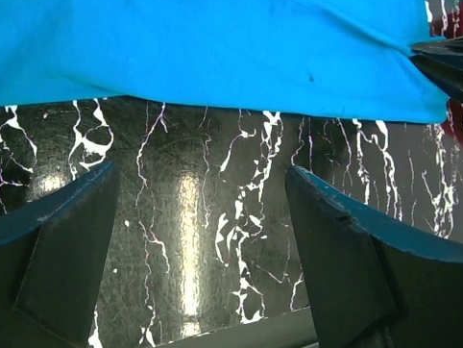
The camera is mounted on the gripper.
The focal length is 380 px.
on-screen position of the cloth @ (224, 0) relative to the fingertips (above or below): above
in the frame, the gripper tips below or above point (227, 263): above
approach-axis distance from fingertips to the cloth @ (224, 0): 0.20 meters
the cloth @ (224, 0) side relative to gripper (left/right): right
